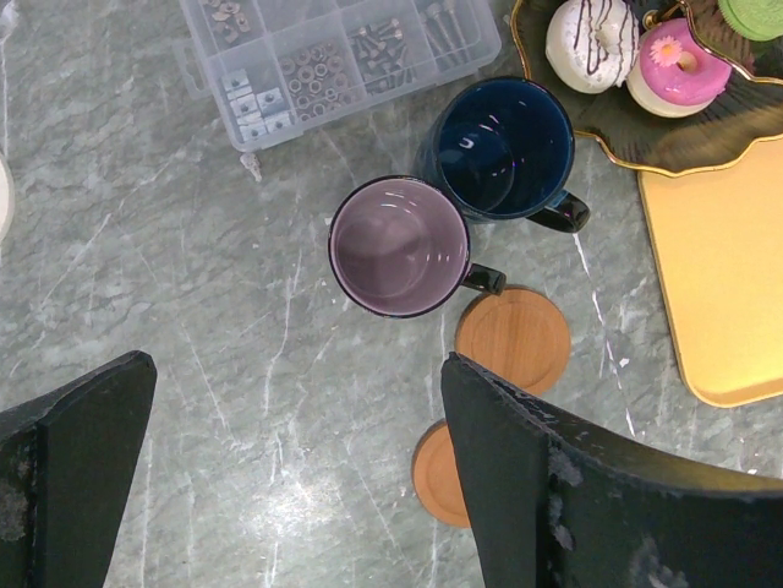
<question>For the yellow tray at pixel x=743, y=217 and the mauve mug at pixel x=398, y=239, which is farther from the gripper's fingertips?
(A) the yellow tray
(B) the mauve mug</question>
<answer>(A)</answer>
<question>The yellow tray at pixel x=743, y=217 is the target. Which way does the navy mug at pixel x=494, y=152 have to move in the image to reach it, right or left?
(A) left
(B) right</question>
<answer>(B)</answer>
